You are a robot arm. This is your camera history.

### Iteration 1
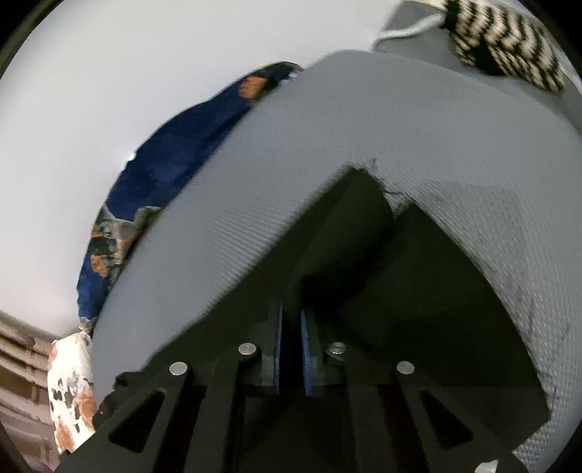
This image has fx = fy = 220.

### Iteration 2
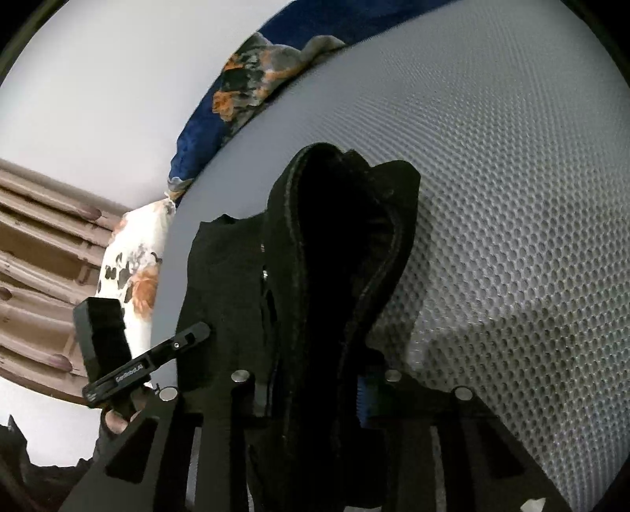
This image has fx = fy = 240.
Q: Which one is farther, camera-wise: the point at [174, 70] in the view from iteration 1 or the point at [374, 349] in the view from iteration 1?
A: the point at [174, 70] in the view from iteration 1
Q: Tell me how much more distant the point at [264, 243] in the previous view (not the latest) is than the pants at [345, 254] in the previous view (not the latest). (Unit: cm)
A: 8.0 cm
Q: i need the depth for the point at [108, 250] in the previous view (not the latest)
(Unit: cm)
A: 41.7 cm
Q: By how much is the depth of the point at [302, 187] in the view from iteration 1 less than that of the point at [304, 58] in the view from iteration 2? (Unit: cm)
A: 7.6 cm
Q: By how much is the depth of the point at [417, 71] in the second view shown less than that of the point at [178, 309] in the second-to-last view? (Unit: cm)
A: 9.1 cm
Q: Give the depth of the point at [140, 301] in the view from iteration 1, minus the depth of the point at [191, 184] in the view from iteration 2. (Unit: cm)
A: -29.4 cm
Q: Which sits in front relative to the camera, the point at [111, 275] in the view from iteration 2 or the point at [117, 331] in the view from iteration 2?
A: the point at [117, 331] in the view from iteration 2
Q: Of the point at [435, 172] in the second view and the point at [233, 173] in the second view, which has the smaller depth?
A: the point at [435, 172] in the second view
